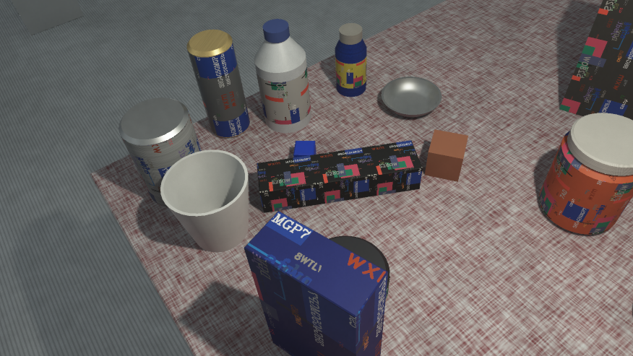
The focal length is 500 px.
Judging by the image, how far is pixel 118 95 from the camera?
2220 mm

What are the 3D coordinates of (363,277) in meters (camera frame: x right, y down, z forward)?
(0.030, 0.065, 0.323)

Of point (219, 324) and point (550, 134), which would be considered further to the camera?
point (550, 134)

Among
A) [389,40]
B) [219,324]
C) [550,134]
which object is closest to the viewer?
[219,324]

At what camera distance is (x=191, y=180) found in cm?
53.5

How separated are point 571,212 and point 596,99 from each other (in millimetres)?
195

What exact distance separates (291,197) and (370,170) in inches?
3.66

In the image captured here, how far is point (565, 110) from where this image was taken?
0.648 metres

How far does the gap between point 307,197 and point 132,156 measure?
19.3cm

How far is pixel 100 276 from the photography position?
1598mm

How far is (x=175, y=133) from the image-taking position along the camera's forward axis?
1.668 ft

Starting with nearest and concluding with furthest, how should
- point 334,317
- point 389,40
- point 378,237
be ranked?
point 334,317, point 378,237, point 389,40

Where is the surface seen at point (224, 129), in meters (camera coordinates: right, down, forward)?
(-0.119, -0.062, 0.639)

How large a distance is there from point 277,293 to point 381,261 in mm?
145

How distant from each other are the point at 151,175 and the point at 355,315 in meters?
0.320

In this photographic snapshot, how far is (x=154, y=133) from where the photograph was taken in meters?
0.506

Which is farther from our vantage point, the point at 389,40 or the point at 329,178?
the point at 389,40

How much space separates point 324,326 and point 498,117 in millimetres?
422

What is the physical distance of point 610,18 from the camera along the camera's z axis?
54.5 centimetres

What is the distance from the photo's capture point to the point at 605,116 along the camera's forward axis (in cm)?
48.6

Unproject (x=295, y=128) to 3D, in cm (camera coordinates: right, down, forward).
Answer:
(-2.7, -6.5, 65.2)

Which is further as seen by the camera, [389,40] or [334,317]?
[389,40]

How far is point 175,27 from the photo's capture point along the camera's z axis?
256.9 cm
